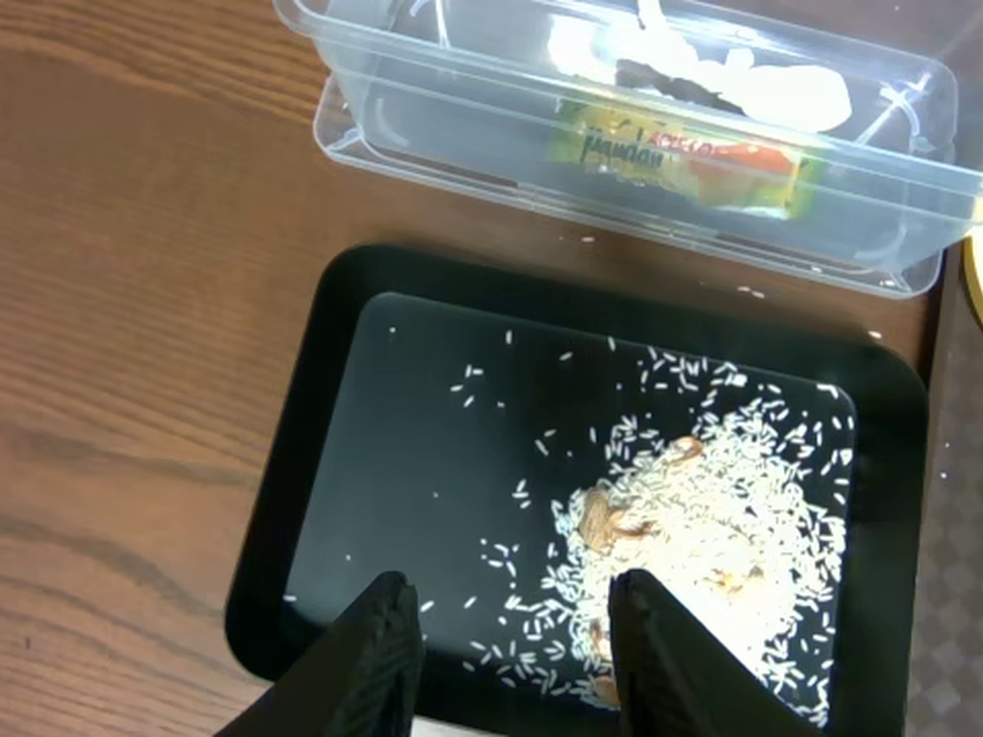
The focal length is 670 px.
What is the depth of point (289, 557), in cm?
30.2
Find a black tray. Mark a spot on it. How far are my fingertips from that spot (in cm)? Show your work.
Where the fingertips would meet: at (499, 605), depth ≈ 9.5 cm
Black tray: at (318, 510), depth ≈ 30.9 cm
Ahead = object depth − fingertip depth = 30.9 − 9.5 = 21.4 cm
Right of the fingertips ≈ -8.6 cm
Down from the fingertips ≈ 3.2 cm
Straight-line distance = √(ahead² + right² + down²) = √(21.4² + (-8.6)² + 3.2²) = 23.3 cm
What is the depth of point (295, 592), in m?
0.30
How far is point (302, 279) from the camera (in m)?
0.34
